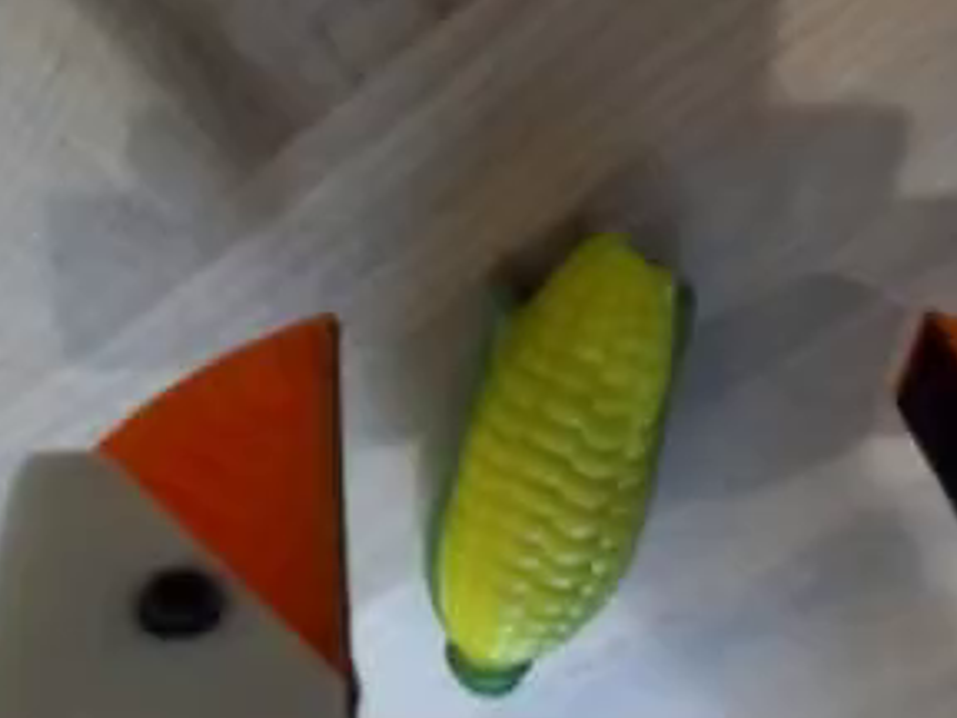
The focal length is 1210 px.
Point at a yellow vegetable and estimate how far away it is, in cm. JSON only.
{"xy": [556, 463], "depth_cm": 19.7}
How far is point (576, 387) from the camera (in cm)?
19.2
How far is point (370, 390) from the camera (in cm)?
22.0
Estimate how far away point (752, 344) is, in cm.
21.8
